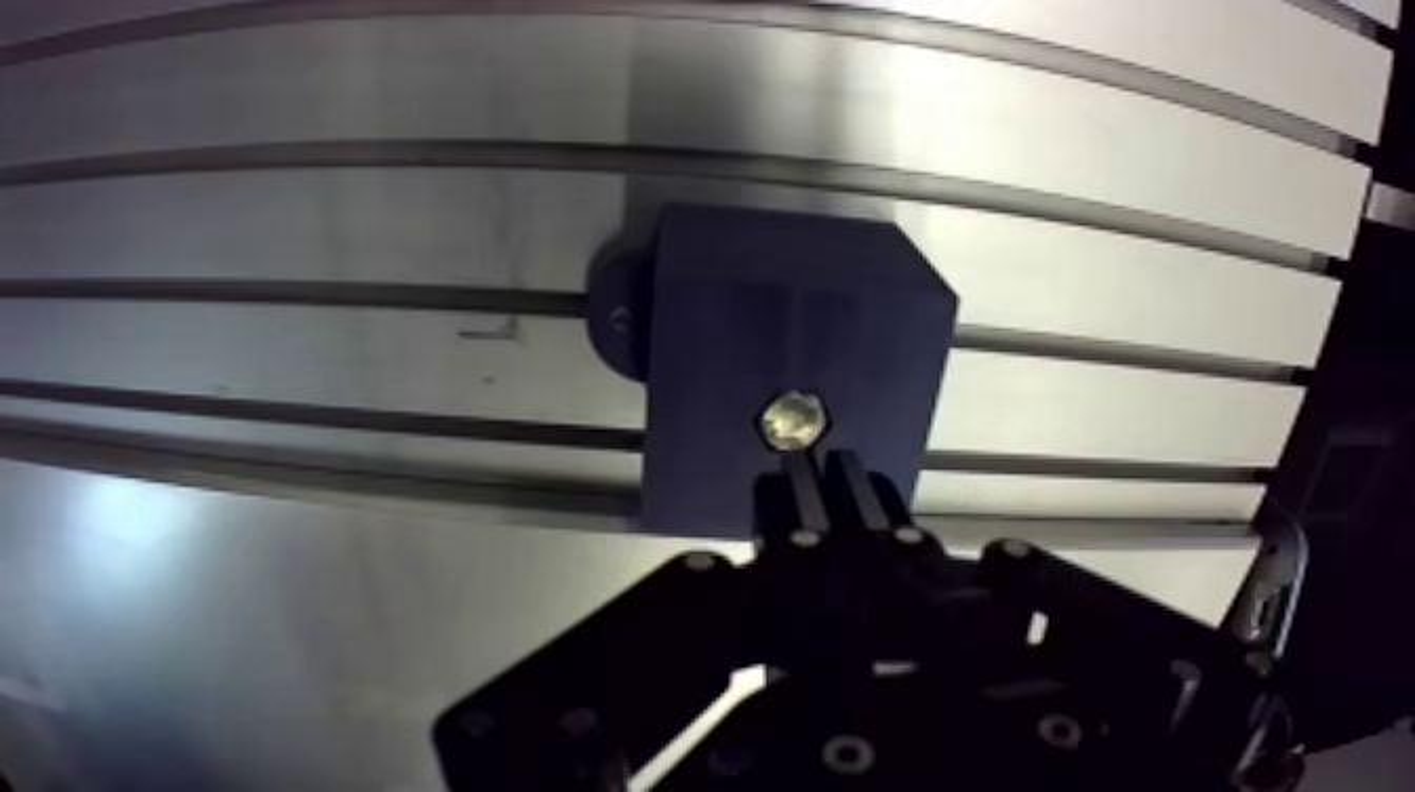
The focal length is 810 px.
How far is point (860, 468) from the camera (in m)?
0.164
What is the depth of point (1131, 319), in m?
0.260
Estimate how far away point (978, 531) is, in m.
0.298
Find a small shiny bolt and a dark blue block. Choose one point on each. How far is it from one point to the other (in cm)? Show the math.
Small shiny bolt: pixel (792, 416), depth ~ 20.0 cm
Dark blue block: pixel (803, 300), depth ~ 18.7 cm
Gap in the image plane ~ 2.7 cm
Depth gap = 20.0 - 18.7 = 1.3 cm
Straight-line distance = sqrt(gap in the image plane**2 + depth gap**2) = sqrt(2.7**2 + 1.3**2) = 3.0 cm
